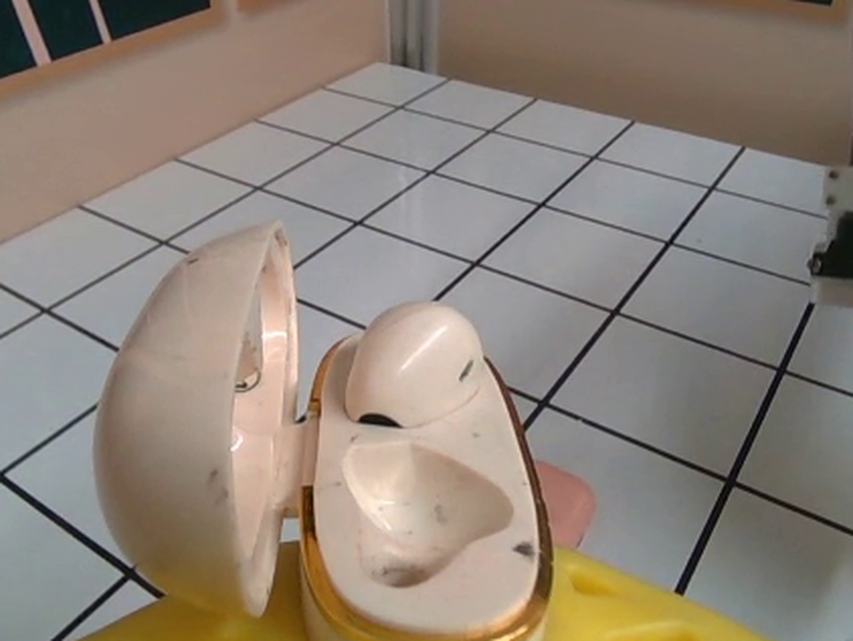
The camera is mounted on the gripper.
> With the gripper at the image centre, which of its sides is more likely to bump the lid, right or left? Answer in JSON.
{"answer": "left"}
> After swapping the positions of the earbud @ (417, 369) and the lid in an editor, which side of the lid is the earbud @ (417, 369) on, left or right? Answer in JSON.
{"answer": "left"}
